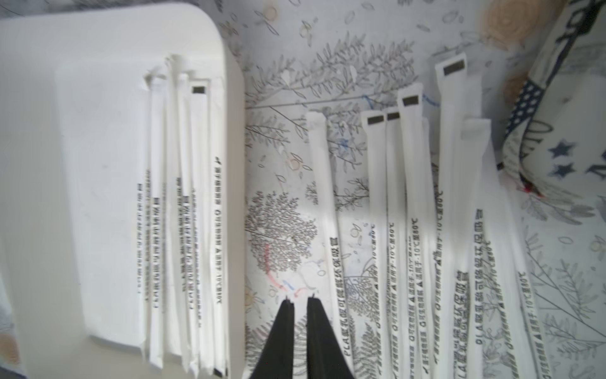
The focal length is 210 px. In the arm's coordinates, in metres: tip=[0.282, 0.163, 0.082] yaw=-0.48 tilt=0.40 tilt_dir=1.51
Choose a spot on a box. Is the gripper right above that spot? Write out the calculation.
Box: pixel (82, 164)
Where the gripper would land: (316, 251)
Error right in the picture ≈ -0.203 m
Error up in the picture ≈ 0.060 m
Picture right, in the arm's axes = (cos(yaw), sin(yaw)) = (cos(-0.48), sin(-0.48)) = (0.887, -0.462)
Picture up, in the arm's axes = (-sin(yaw), cos(yaw)) = (0.462, 0.887)
Move = error right × picture right + error up × picture up = -0.203 × (0.887, -0.462) + 0.060 × (0.462, 0.887) = (-0.152, 0.147) m
New position = tip + move = (0.282, 0.163) + (-0.152, 0.147) = (0.130, 0.310) m
Length of the move = √((-0.152)² + 0.147²) = 0.211 m
Lined up (within 0.02 m)? 0.211 ≥ 0.02, so no
